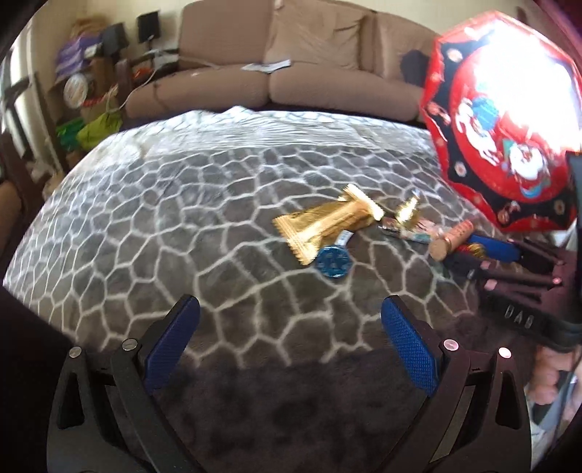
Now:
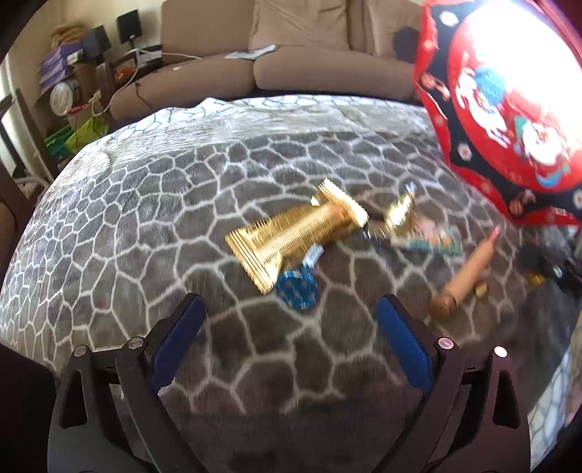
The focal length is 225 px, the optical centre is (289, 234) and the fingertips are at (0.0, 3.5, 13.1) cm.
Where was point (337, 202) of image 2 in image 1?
[359, 201]
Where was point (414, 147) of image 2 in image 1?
[417, 164]
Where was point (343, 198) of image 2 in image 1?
[364, 198]
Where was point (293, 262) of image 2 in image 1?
[328, 243]
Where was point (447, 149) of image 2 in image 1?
[446, 167]
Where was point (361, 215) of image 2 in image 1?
[377, 211]
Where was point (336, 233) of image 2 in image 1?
[359, 224]
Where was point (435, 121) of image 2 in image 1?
[437, 142]
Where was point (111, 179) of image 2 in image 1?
[145, 168]
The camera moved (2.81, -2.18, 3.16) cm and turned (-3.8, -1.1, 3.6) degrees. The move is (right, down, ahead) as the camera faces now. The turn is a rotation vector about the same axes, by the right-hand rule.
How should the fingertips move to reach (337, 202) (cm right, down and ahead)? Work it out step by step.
In image 1: (359, 201)
Lens distortion: too large to triangulate
Estimated depth ≈ 14.4 cm
Right of the camera = (x - centre x) * depth / focal length = (337 - 289) * 14.4 / 225 = 3.1 cm
Down from the camera = (y - centre y) * depth / focal length = (202 - 234) * 14.4 / 225 = -2.0 cm
Offset = (right, down, depth) - fingertips = (3.1, -2.0, 14.4) - (0.0, 3.5, 13.1) = (3.1, -5.5, 1.3) cm
Is that point where the fingertips would close? no
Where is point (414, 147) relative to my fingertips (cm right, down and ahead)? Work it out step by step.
In image 1: (417, 164)
Lens distortion: too large to triangulate
Estimated depth ≈ 22.1 cm
Right of the camera ≈ 14.6 cm
Down from the camera ≈ -10.3 cm
Offset = (right, down, depth) - fingertips = (14.6, -10.3, 22.1) - (0.0, 3.5, 13.1) = (14.6, -13.8, 9.0) cm
Is that point where the fingertips would close? no
